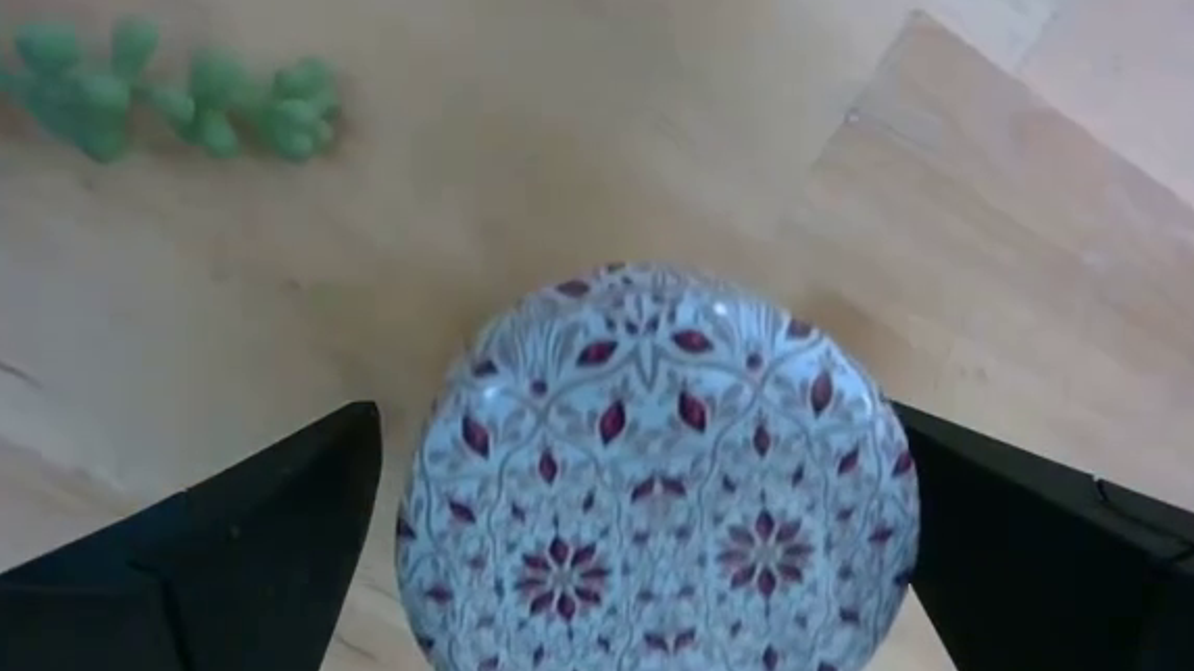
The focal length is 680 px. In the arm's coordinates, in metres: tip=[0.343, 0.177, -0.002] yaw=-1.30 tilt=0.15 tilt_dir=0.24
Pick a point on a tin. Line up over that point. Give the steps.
Tin: pixel (659, 480)
Spot straight below the gripper: (636, 437)
Gap right in the picture ≈ -0.001 m
Gap up in the picture ≈ 0.010 m (as if seen from straight overhead; perspective puts the point's pixel below the landing spot)
Picture right, in the arm's axes = (cos(yaw), sin(yaw)) = (cos(-1.30), sin(-1.30)) = (0.267, -0.964)
Picture up, in the arm's axes = (-sin(yaw), cos(yaw)) = (0.964, 0.267)
Move = gap right · picture right + gap up · picture up = -0.001 · (0.267, -0.964) + 0.010 · (0.964, 0.267) = (0.009, 0.004) m
Goal = tip + move = (0.343, 0.177) + (0.009, 0.004) = (0.352, 0.181) m
Distance to move = √(0.009² + 0.004²) = 0.010 m
Lined up to begin with (within 0.02 m)? 0.010 < 0.02, so yes
